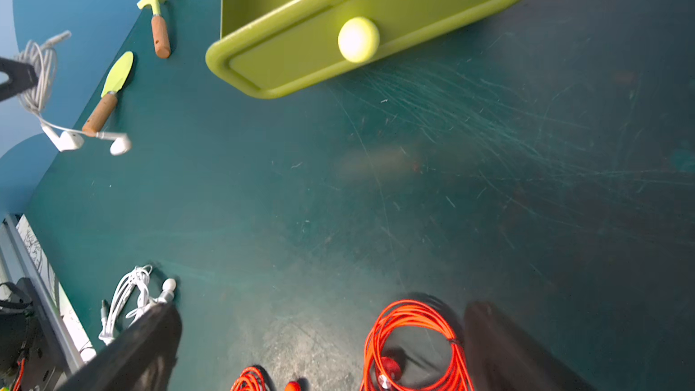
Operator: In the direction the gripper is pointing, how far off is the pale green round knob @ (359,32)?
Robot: The pale green round knob @ (359,32): 122 mm.
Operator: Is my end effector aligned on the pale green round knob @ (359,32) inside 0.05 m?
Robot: no
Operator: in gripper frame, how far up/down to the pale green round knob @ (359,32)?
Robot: The gripper should go 68 mm up.
